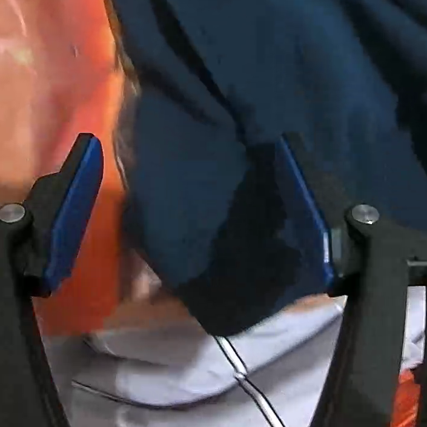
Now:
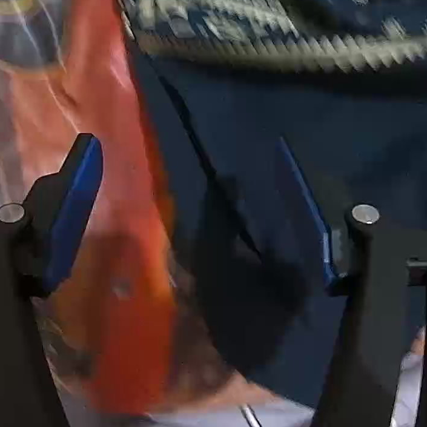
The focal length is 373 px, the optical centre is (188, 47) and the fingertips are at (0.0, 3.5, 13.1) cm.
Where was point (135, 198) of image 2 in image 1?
[83, 82]
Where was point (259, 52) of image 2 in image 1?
out of view
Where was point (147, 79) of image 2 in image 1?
out of view
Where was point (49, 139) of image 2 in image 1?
out of view
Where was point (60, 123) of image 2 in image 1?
[1, 7]
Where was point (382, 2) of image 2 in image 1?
out of view
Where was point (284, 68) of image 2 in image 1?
out of view
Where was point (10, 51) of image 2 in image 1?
out of view
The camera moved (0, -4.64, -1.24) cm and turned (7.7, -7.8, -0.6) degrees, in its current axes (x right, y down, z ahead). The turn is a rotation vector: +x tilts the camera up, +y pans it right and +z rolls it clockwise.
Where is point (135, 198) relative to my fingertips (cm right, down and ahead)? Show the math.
Match in image 1: (83, 82)
Lens distortion: too large to triangulate
Depth ≈ 20.8 cm
Right of the camera ≈ -3.2 cm
Down from the camera ≈ 9.0 cm
From the fingertips = (right, down, depth) − fingertips = (-3.2, 9.0, 20.8) − (0.0, 3.5, 13.1) = (-3.2, 5.5, 7.7) cm
Between the fingers? no
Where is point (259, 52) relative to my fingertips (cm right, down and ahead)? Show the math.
Match in image 1: out of view, so can't triangulate
Depth ≈ 17.6 cm
Right of the camera = (x − centre x) × depth / focal length = (259 − 188) × 17.6 / 373 = 3.4 cm
Down from the camera = (y − centre y) × depth / focal length = (52 − 47) × 17.6 / 373 = 0.2 cm
From the fingertips = (right, down, depth) − fingertips = (3.4, 0.2, 17.6) − (0.0, 3.5, 13.1) = (3.4, -3.3, 4.5) cm
Between the fingers? no
